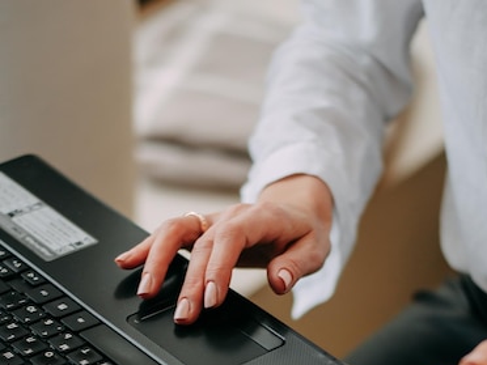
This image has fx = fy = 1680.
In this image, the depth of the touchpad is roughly 0.94 m.
